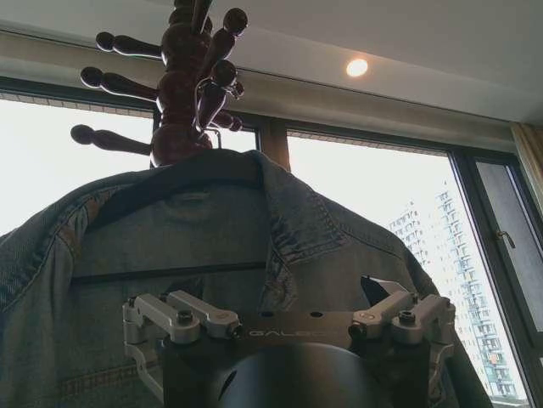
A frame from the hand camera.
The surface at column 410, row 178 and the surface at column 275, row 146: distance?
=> 2.8 feet.
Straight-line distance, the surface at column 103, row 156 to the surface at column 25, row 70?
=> 1.7 feet.
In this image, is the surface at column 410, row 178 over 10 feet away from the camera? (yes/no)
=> No.
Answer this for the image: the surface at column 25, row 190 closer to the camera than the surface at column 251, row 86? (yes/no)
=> Yes.
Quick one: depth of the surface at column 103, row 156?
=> 5.0 feet.
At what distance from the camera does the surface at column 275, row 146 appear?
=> 5.9 feet.
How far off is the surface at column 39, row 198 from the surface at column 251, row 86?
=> 3.7 feet.
